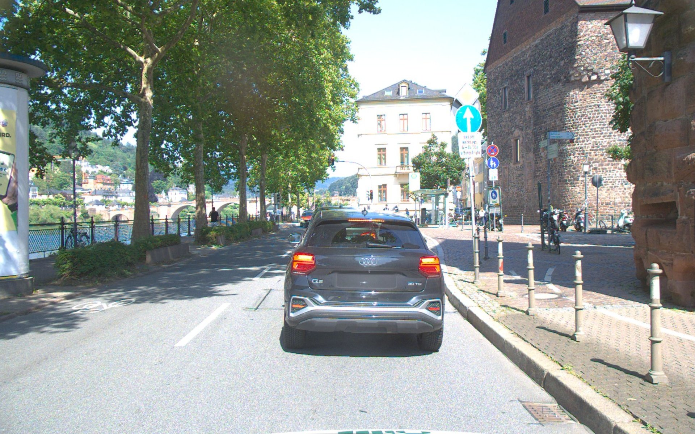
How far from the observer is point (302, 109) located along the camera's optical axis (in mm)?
36405

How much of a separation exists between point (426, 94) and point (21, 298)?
63.2 m

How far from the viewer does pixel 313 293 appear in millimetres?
6001

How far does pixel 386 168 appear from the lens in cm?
7007

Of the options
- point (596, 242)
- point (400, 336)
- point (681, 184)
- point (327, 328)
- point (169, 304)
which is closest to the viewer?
point (327, 328)

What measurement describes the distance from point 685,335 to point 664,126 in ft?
10.3

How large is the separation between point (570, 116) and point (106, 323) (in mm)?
38719

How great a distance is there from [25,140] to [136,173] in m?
8.57

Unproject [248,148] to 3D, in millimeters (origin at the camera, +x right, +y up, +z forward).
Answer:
(-8242, 4861, 46018)

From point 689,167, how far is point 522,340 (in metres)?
3.18

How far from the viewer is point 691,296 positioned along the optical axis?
761 cm

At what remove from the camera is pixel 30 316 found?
9.42 m

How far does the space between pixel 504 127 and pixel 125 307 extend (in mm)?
46942

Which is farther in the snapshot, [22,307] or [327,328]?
[22,307]

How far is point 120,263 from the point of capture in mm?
15001

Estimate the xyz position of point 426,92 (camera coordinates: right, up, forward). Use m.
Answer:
(8.87, 13.97, 70.72)

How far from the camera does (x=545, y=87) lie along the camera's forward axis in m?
44.5

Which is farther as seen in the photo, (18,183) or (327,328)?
(18,183)

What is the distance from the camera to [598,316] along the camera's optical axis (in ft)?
23.6

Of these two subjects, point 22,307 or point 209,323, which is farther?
point 22,307

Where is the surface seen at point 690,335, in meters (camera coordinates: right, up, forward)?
(3.41, -1.18, 5.90)

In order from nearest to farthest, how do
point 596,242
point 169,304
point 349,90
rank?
point 169,304
point 596,242
point 349,90

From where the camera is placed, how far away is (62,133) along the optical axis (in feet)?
73.7
